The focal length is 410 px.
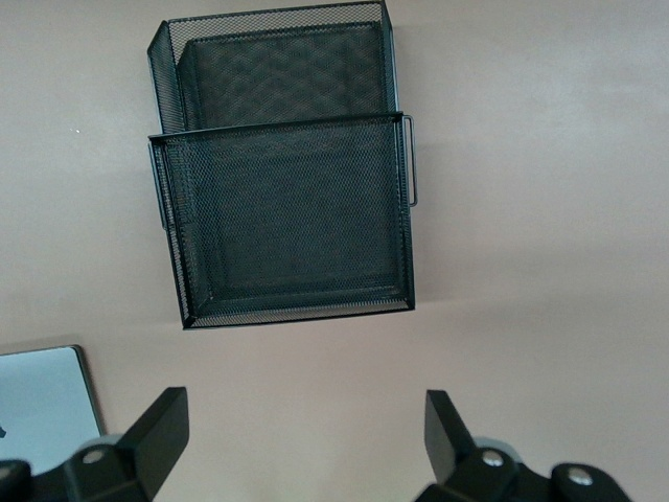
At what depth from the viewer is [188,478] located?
630 mm

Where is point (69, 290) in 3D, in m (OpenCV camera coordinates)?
(-0.383, 0.054, 0.574)

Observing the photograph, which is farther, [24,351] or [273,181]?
[24,351]

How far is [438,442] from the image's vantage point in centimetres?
12.9

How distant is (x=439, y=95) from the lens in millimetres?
526

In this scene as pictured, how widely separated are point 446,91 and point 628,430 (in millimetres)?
575

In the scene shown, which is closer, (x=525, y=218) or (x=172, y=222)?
(x=172, y=222)

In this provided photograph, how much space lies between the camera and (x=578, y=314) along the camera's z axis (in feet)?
1.900

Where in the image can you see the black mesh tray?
(283,209)

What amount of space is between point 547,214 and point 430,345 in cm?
24.5

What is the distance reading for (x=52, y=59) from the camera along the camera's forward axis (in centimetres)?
51.7

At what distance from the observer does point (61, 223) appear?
556mm

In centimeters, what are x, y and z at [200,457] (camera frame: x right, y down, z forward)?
(-21.3, 31.8, 62.4)

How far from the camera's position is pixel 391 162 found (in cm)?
43.6

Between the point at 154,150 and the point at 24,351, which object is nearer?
the point at 154,150

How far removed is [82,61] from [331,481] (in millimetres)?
696

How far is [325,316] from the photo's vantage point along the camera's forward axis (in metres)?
0.419

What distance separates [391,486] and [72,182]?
2.131 ft
